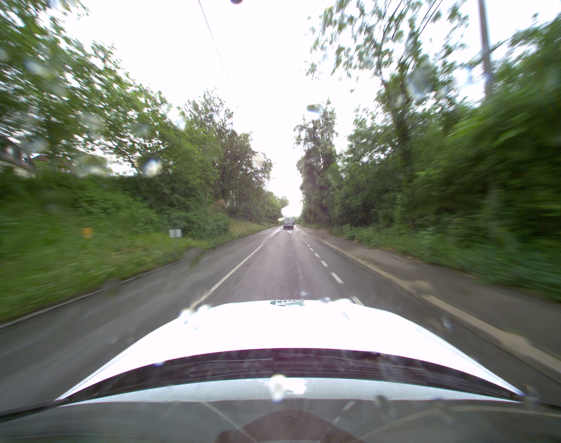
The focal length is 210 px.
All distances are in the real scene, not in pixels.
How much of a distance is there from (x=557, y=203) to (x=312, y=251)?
27.0ft

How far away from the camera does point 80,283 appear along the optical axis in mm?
5402

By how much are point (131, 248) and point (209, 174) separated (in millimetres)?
11623

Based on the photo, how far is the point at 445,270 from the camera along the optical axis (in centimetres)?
546

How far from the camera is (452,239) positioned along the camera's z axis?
6411mm

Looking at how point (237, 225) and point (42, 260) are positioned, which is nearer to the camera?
point (42, 260)

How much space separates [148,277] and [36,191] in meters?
7.93

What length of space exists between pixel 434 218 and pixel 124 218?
1438 centimetres

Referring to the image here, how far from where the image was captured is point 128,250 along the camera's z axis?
883cm

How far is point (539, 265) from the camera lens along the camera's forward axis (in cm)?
400

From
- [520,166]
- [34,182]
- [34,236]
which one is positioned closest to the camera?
[520,166]

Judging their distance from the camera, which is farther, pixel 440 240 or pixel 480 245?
pixel 440 240

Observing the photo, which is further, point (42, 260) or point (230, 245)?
point (230, 245)

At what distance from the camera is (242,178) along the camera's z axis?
3420cm

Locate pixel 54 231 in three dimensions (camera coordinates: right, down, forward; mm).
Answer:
(-8136, 411, 7424)

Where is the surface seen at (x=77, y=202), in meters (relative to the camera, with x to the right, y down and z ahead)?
(-10.35, -0.86, 10.50)

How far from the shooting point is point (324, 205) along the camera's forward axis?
21480 millimetres

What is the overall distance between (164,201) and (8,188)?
7706 millimetres

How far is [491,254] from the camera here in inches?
201

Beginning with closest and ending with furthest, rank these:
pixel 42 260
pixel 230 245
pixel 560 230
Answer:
pixel 560 230, pixel 42 260, pixel 230 245

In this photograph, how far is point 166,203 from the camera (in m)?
16.0

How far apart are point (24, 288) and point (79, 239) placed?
149 inches

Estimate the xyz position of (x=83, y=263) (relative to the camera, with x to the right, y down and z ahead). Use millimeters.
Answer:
(-5932, 1260, 6206)
